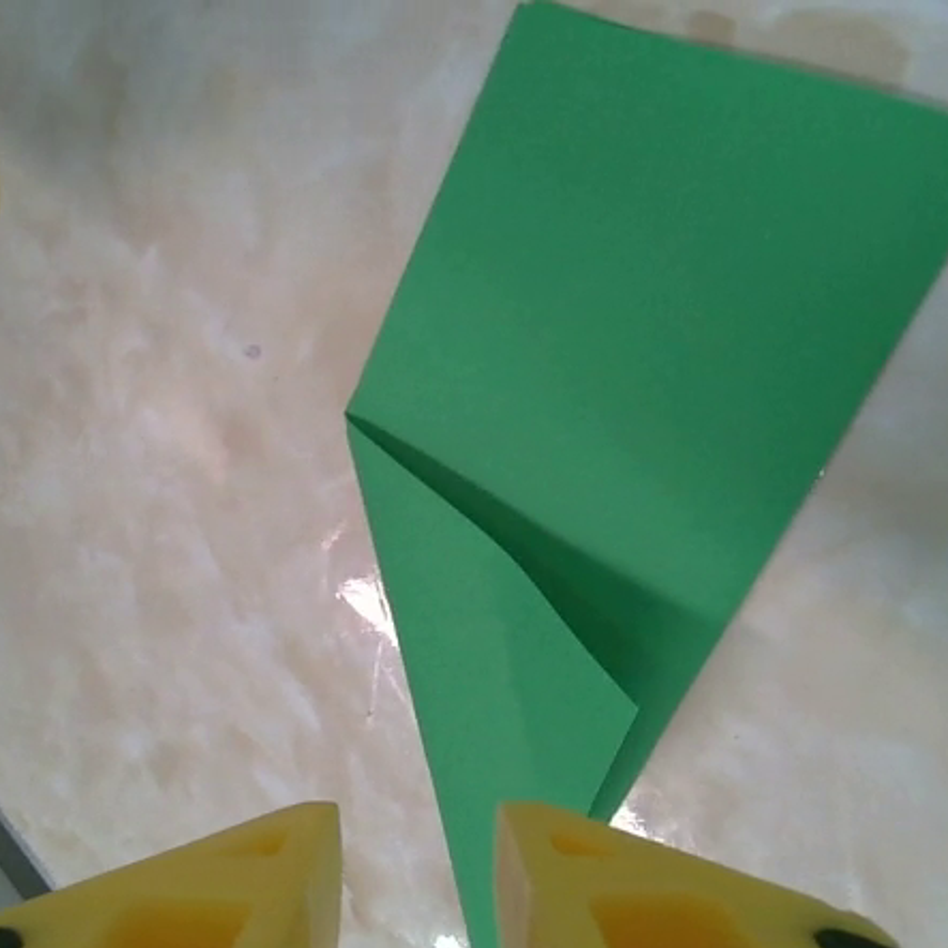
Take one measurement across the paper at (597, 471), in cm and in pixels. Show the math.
Physical span ≈ 9.6 cm
Edge pixels: (377, 341), (760, 568)
Span in the image = sqrt((760 - 377)^2 + (568 - 341)^2) = 445 px
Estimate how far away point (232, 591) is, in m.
0.217
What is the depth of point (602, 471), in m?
0.169
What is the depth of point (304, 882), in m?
0.070
